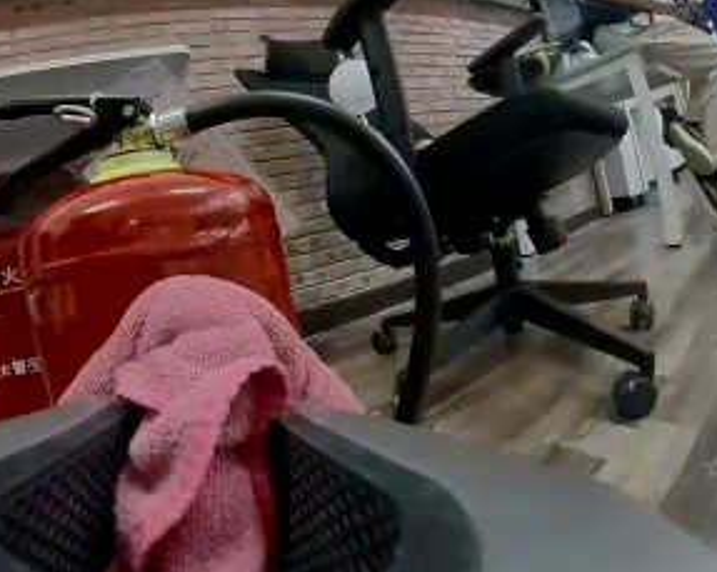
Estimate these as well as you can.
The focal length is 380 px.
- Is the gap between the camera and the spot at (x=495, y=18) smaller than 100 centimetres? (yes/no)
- no
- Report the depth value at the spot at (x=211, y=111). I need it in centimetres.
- 15.9 centimetres
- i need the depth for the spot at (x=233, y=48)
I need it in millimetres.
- 1150 millimetres
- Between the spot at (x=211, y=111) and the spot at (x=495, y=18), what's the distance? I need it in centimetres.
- 250.6 centimetres
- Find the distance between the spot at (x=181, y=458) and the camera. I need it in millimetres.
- 91 millimetres
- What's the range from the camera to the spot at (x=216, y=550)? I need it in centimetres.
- 9.4 centimetres
